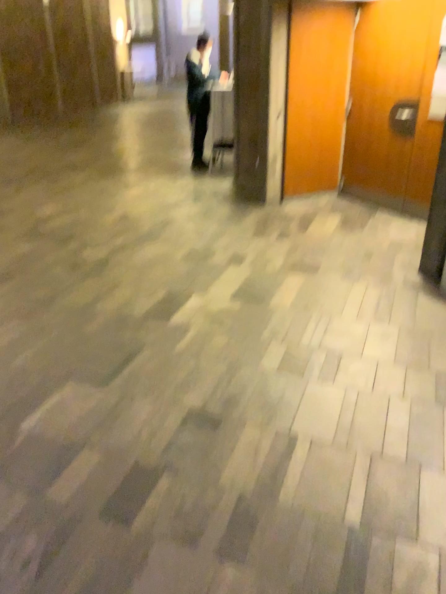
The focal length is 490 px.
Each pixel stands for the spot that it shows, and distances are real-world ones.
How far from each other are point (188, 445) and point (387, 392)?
45.0 inches

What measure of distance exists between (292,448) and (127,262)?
281cm

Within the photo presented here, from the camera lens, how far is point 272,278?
420 centimetres

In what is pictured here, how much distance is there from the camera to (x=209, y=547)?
6.02 feet

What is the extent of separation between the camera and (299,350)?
3129mm

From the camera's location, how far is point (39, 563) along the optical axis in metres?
1.78

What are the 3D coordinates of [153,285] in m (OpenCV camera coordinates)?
(-0.57, -0.04, 4.11)

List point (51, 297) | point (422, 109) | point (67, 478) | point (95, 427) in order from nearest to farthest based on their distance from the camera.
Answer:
1. point (67, 478)
2. point (95, 427)
3. point (51, 297)
4. point (422, 109)

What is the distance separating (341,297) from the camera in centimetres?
386

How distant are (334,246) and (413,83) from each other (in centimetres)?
179

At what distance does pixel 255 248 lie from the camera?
486 centimetres

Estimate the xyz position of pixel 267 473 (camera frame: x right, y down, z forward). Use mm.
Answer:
(198, 804, 2170)

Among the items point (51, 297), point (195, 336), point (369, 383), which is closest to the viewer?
point (369, 383)

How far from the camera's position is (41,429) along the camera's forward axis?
2.47 metres

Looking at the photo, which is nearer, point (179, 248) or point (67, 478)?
point (67, 478)

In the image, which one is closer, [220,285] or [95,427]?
[95,427]

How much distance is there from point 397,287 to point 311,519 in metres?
2.51

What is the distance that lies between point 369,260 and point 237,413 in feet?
8.50

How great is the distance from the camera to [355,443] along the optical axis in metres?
2.34

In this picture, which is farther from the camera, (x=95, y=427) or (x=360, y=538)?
(x=95, y=427)

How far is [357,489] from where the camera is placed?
208 cm

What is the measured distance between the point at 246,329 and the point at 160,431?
3.76ft

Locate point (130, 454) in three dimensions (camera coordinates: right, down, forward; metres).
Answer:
(-0.43, 0.76, 2.30)
